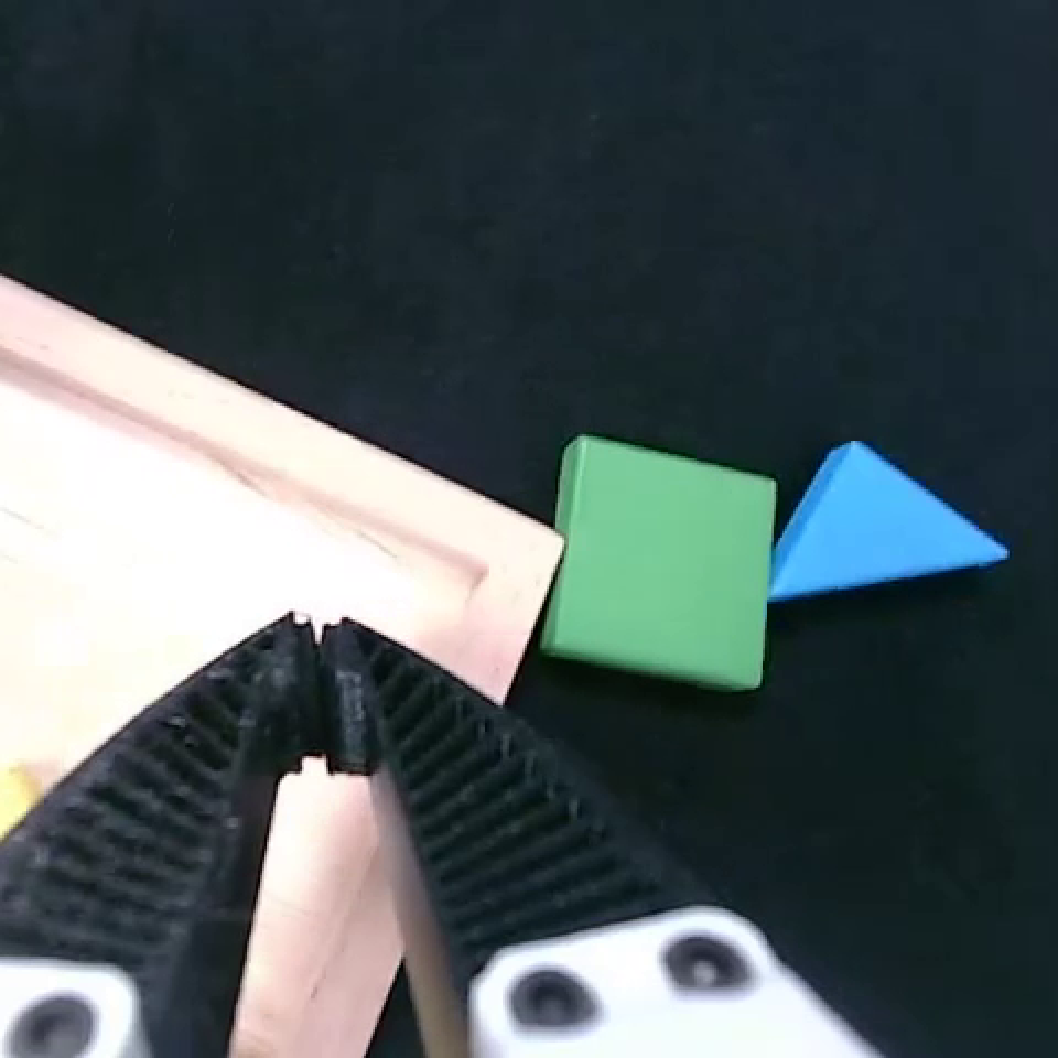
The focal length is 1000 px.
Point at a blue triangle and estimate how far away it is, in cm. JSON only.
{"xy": [865, 530], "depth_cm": 17.1}
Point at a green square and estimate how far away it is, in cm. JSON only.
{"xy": [662, 560], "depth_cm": 16.2}
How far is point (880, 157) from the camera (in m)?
0.200
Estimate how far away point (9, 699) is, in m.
0.146
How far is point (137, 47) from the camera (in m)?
0.174
